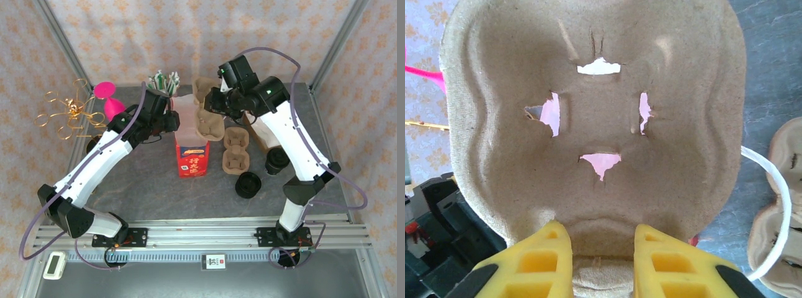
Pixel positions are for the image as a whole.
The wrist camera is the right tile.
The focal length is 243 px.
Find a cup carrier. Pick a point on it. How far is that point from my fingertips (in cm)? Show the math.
Where the fingertips would meet: at (606, 238), depth ≈ 9.3 cm
Cup carrier: at (597, 130), depth ≈ 13.0 cm
Forward = object depth − fingertip depth = 13.0 − 9.3 = 3.7 cm
Right of the fingertips ≈ -0.5 cm
Down from the fingertips ≈ -4.4 cm
Straight-line distance = √(forward² + right² + down²) = √(3.7² + (-0.5)² + (-4.4)²) = 5.8 cm
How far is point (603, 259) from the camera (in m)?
0.090
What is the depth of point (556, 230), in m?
0.085
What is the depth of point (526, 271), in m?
0.070
